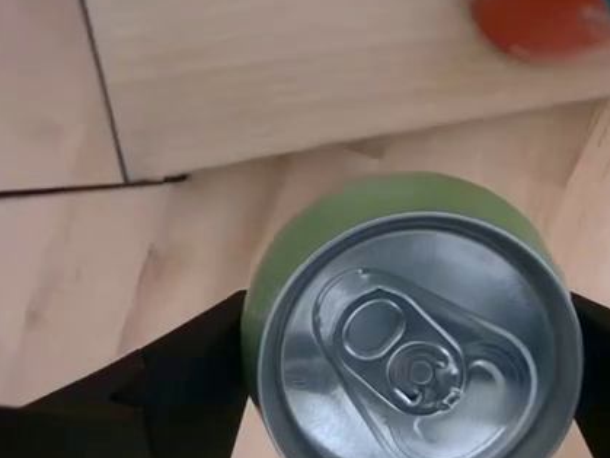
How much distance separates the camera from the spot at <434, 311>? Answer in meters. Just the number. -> 0.076
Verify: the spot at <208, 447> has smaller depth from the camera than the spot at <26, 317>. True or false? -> True.
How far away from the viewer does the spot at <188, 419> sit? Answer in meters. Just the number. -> 0.073
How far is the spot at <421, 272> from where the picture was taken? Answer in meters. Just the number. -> 0.076
